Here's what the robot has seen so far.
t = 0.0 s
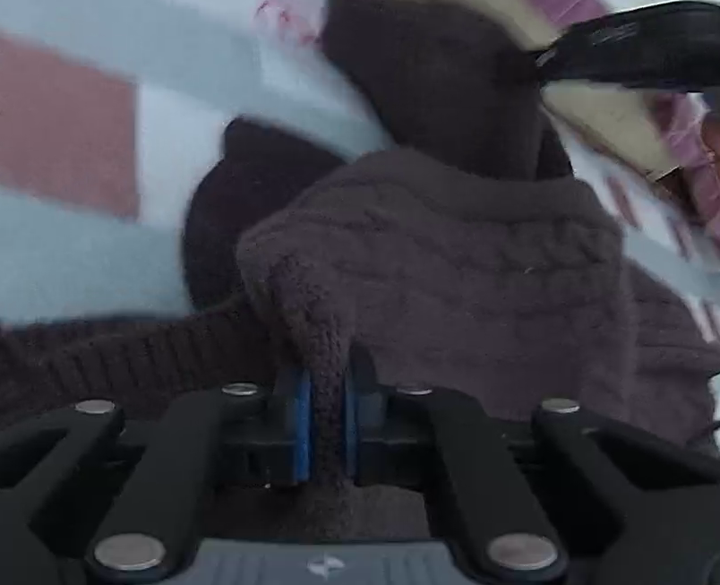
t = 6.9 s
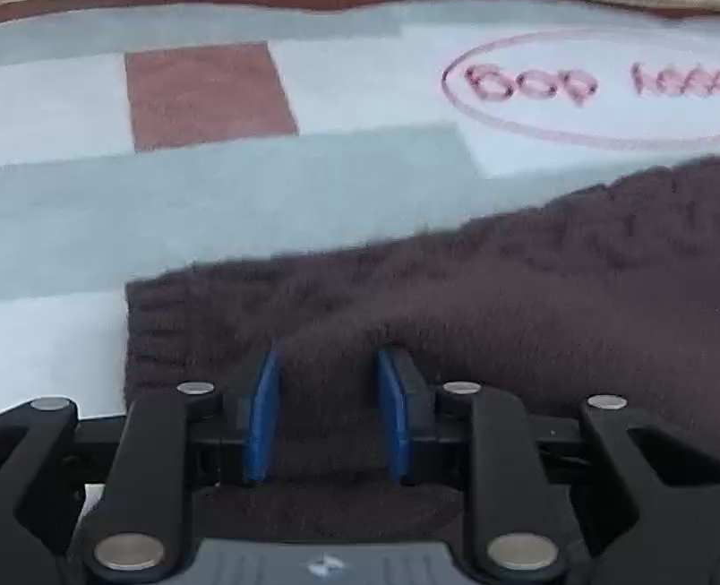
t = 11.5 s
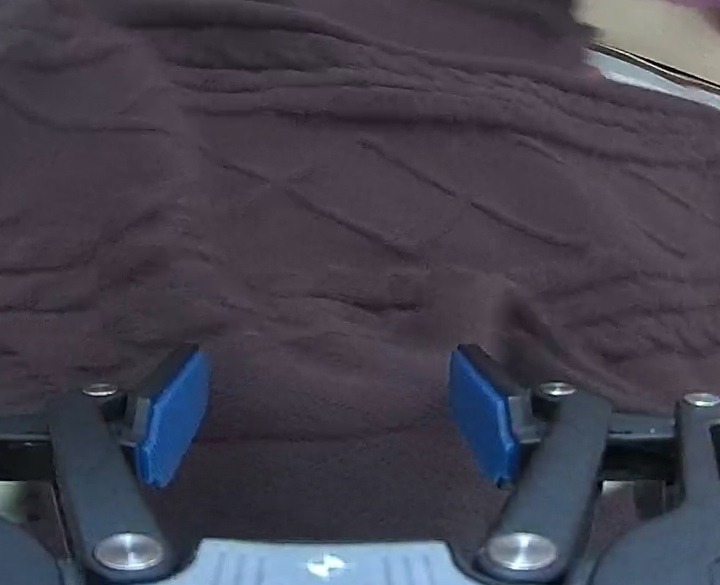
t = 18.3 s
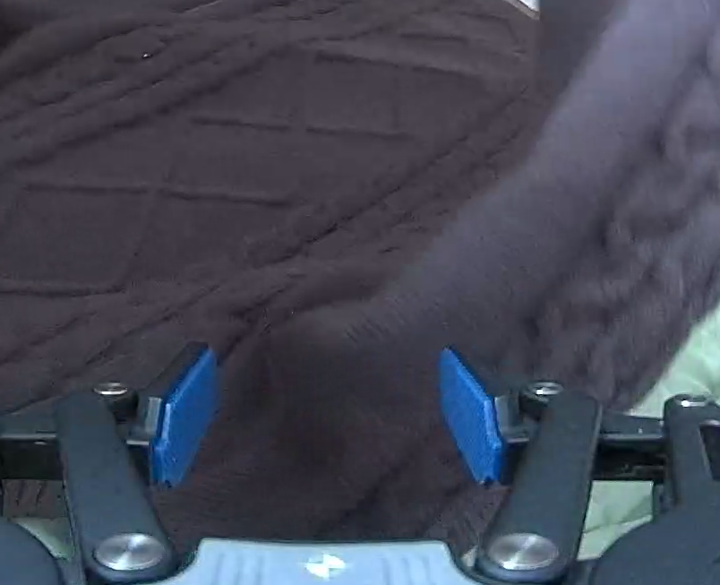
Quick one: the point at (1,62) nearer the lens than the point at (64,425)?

no

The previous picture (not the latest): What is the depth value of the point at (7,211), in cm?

24.3 cm

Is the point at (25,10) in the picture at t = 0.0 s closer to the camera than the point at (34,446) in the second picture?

no

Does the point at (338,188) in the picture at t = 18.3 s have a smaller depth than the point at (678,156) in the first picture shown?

yes

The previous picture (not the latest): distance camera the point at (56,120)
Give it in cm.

27.6 cm

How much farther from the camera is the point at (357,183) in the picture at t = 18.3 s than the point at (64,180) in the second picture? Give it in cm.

14.8 cm

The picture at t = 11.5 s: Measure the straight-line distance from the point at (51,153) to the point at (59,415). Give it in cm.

21.1 cm

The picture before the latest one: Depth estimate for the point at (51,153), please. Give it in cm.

26.8 cm

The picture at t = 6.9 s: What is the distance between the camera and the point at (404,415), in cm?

11.1 cm

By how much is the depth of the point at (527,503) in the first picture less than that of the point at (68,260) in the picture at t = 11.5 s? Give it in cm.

16.5 cm

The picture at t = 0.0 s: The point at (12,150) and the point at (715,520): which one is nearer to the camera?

the point at (715,520)

